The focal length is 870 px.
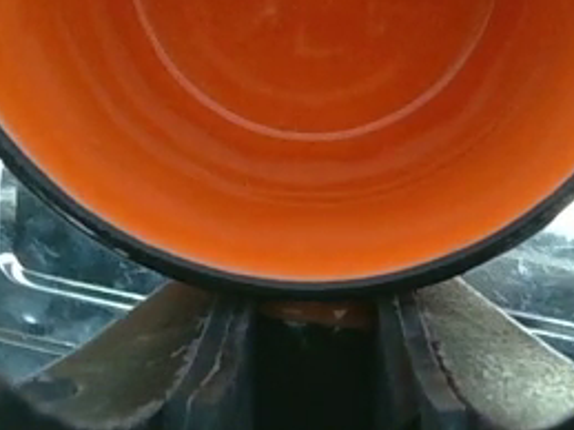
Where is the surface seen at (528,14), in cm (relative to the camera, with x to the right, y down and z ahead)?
(3.4, -2.8, 11.7)

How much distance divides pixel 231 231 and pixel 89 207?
19 millimetres

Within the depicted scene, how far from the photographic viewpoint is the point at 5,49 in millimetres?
100

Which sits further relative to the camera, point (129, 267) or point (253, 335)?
point (129, 267)

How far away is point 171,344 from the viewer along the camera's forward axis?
8.7cm

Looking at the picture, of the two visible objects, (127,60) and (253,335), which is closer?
(253,335)

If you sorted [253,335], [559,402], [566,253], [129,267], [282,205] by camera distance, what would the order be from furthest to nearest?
[129,267], [566,253], [282,205], [253,335], [559,402]

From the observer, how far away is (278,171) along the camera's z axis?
0.126m

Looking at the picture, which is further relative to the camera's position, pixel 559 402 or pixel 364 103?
pixel 364 103

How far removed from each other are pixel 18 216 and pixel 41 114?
0.174 meters

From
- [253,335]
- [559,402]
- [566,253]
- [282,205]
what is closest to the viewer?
[559,402]

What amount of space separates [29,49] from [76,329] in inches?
7.31

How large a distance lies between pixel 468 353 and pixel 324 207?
3.7cm

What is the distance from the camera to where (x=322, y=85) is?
138 mm

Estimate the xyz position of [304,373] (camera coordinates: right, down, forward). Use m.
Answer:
(0.002, 0.018, 0.101)

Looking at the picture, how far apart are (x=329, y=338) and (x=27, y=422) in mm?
66

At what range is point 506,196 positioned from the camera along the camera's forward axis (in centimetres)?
9.7

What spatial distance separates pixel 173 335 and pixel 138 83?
0.164 ft

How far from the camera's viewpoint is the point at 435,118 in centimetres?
12.4

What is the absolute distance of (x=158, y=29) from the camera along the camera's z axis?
0.135 metres

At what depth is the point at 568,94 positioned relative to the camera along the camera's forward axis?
0.327 feet

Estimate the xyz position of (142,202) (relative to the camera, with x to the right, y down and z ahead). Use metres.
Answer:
(-0.017, -0.002, 0.104)

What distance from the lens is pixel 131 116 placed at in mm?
121
